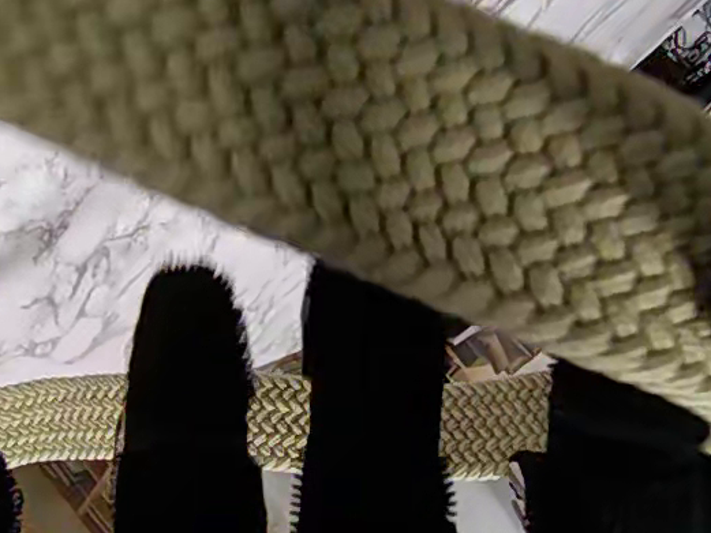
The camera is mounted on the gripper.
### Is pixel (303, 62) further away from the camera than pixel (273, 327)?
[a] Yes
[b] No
b

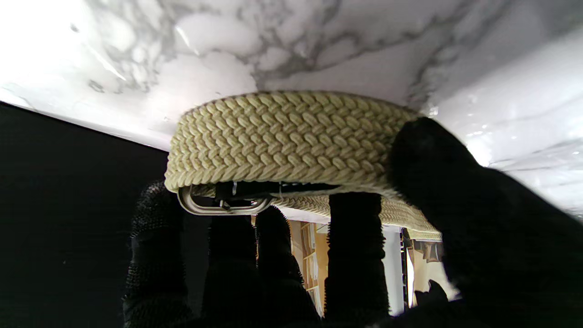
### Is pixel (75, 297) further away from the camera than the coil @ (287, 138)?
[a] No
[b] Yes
b

